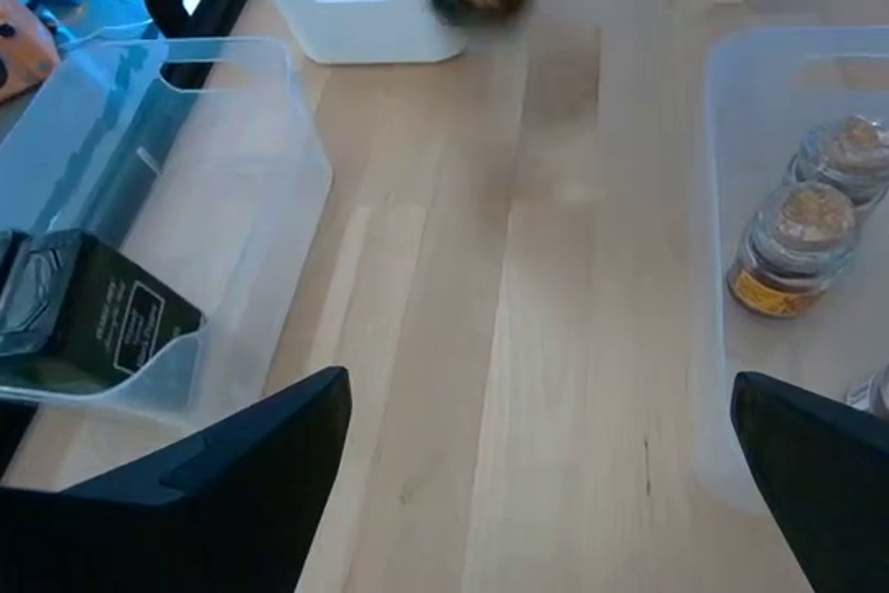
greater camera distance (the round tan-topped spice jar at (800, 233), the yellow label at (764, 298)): The yellow label.
